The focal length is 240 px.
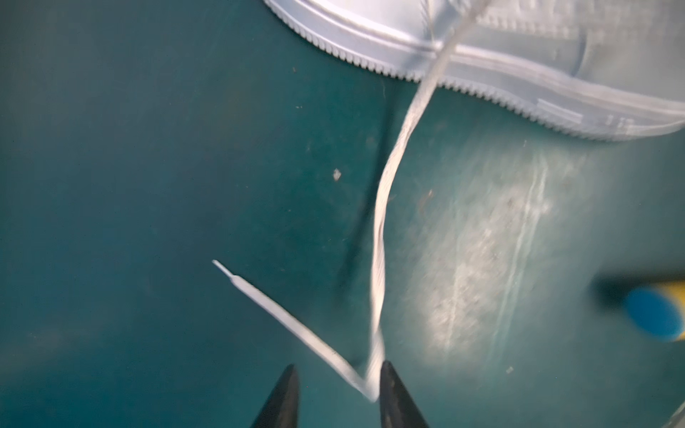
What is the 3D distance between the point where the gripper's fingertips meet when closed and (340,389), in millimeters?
104

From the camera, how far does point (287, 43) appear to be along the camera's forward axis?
156 mm

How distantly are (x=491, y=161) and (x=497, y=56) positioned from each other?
0.183 ft

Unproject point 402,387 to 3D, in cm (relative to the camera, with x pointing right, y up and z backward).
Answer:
(2.1, -4.5, -7.8)

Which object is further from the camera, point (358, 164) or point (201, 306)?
point (201, 306)

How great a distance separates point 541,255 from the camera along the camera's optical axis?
0.500 ft

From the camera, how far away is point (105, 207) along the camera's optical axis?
0.188 meters

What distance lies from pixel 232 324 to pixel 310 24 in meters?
0.196

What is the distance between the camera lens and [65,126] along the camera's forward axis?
0.184 m

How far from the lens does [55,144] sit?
18.8cm

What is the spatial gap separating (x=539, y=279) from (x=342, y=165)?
5.72 inches

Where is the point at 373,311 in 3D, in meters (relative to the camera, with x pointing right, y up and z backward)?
(0.026, -0.050, -0.171)

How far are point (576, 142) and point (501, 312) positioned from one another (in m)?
0.106

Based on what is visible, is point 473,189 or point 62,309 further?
point 62,309

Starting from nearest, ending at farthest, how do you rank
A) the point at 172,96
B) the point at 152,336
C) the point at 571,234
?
1. the point at 571,234
2. the point at 172,96
3. the point at 152,336

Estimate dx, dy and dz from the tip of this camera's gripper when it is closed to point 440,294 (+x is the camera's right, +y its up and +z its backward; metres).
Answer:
(0.071, 0.014, -0.069)

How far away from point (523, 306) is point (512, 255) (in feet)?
0.108

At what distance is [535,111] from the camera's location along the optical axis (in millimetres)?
137

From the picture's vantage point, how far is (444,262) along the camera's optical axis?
0.526 ft

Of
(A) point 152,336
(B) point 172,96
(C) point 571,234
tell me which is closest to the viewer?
(C) point 571,234

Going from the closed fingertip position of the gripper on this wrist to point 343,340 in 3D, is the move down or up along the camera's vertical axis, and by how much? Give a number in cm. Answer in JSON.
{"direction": "down", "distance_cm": 2.0}

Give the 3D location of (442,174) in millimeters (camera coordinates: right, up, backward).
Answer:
(68, 37, -154)

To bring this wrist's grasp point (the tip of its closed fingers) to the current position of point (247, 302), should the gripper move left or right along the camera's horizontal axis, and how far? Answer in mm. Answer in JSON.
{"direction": "left", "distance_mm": 67}

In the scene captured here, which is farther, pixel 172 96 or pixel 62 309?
pixel 62 309

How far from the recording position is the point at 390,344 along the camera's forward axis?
0.172 meters

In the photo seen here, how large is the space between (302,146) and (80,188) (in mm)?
181

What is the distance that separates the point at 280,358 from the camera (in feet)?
0.605
